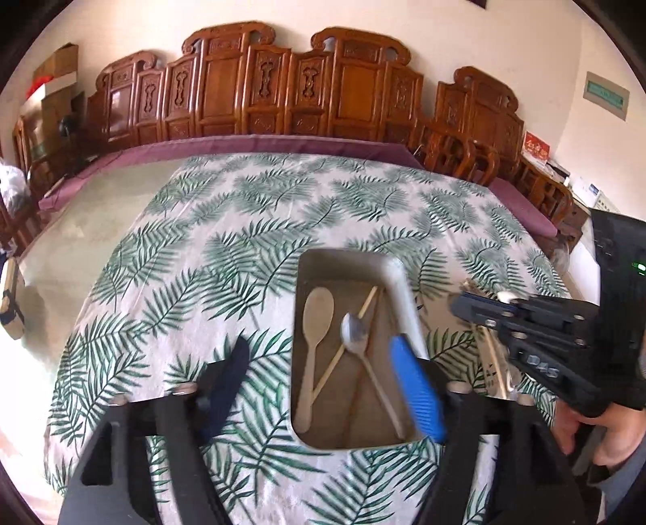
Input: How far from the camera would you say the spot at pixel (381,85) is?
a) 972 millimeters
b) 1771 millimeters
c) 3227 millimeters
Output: a)
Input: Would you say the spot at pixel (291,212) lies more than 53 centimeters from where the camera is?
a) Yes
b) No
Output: b)
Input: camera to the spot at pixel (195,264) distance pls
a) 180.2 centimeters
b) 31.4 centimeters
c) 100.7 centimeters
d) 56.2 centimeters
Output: b)
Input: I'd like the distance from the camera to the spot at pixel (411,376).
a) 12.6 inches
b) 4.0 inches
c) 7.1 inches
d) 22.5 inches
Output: b)
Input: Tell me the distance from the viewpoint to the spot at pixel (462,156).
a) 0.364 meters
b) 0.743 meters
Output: b)
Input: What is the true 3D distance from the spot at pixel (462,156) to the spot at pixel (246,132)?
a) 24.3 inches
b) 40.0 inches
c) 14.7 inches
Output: b)
